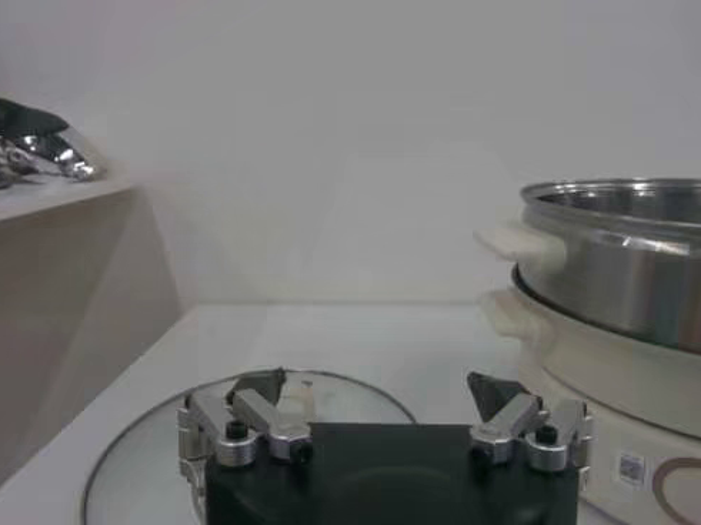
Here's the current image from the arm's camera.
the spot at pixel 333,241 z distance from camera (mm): 741
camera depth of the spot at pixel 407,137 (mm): 692
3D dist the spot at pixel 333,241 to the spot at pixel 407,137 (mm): 194
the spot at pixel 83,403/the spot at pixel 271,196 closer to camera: spot at pixel 271,196
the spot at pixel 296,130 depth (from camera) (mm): 704
